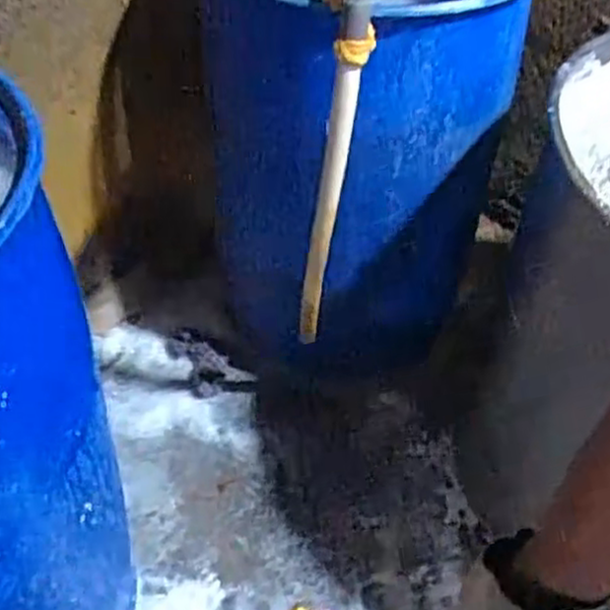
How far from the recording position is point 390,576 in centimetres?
142.9

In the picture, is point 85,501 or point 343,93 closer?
point 85,501

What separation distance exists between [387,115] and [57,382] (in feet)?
2.13

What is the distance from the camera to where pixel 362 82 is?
111.1cm

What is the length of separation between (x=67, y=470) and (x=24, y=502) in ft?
0.26

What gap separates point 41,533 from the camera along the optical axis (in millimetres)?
882

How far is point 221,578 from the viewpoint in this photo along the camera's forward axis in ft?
4.55

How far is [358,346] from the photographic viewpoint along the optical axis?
5.869 ft

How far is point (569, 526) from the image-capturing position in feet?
1.70

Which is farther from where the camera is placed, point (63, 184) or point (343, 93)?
point (63, 184)

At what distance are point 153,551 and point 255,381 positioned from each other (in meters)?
0.45

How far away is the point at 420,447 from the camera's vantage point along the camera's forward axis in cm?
163.9

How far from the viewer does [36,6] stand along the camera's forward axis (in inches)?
47.02

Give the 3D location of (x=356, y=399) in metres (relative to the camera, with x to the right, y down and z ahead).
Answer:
(0.122, 0.223, 1.740)

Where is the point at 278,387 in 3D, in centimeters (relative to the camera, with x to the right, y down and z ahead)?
(-5.9, 19.4, 173.7)

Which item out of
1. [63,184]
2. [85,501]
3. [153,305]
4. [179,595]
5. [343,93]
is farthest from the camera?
[153,305]

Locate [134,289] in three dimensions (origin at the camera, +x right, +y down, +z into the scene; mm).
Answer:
(-382, -33, 1717)

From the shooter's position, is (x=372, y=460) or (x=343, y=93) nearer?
(x=343, y=93)

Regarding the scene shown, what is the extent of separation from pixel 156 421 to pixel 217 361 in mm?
197

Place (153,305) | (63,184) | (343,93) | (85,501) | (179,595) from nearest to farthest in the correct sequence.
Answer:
(85,501), (343,93), (179,595), (63,184), (153,305)

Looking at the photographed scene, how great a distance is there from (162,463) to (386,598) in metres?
0.53

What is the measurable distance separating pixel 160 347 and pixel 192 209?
12.85 inches

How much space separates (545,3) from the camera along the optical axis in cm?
164.3
